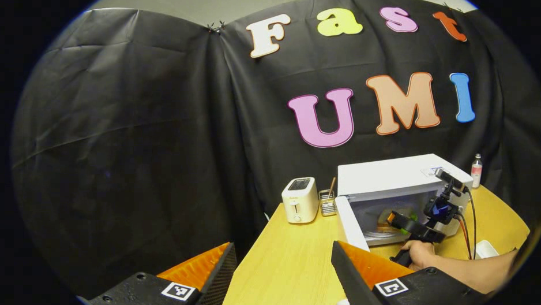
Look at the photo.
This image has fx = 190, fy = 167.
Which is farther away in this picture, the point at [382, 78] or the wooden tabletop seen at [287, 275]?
The point at [382, 78]
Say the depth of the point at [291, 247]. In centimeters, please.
56.8 centimeters
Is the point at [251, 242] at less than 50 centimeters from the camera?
No
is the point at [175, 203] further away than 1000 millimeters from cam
No
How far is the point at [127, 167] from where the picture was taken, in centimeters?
42.3 centimeters
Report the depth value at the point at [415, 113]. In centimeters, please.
64.0 centimeters
